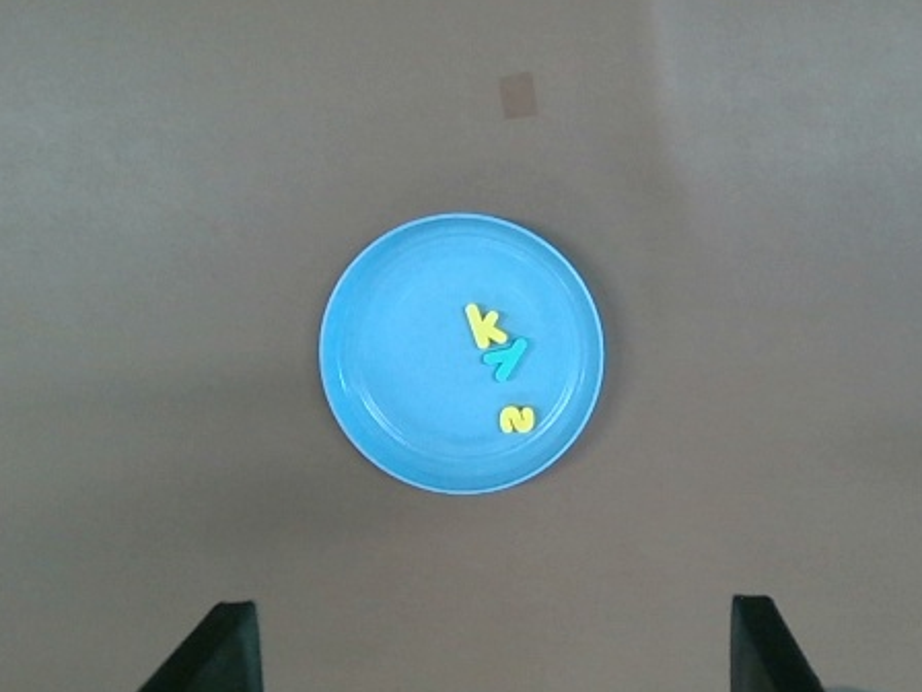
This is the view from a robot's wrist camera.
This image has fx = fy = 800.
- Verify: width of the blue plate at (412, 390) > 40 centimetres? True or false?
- False
